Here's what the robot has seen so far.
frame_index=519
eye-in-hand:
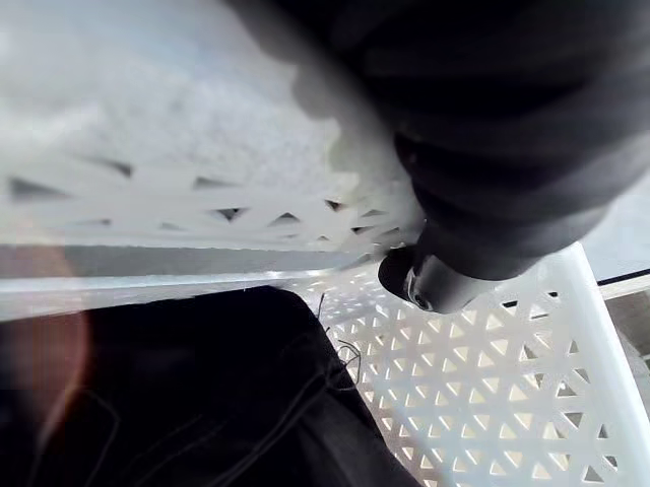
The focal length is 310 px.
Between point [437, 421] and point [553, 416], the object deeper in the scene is point [437, 421].
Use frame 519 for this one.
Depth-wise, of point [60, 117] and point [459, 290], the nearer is point [60, 117].
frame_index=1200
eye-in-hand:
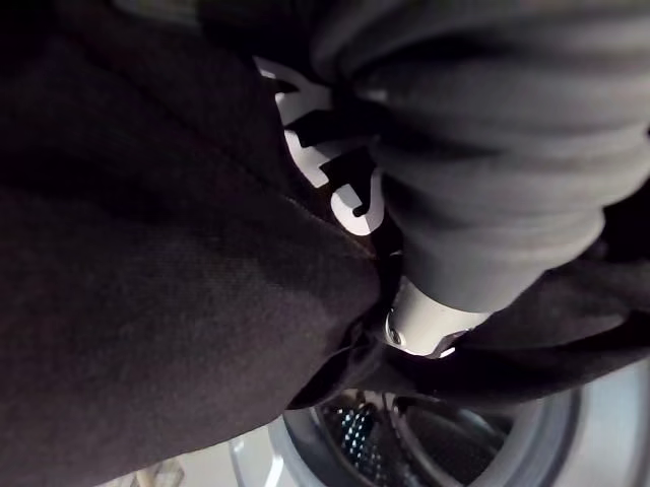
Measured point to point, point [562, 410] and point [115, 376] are 28 cm apart.
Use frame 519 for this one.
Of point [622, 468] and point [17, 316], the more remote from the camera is point [622, 468].
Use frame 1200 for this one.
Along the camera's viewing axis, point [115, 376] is 5 cm out.
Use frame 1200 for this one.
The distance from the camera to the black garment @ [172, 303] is 5 cm.
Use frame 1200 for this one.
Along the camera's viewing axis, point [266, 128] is 7 cm out.
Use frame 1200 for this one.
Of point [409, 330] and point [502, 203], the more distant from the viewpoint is point [409, 330].
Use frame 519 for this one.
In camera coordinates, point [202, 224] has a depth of 6 cm.
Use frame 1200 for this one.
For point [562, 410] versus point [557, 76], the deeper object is point [562, 410].
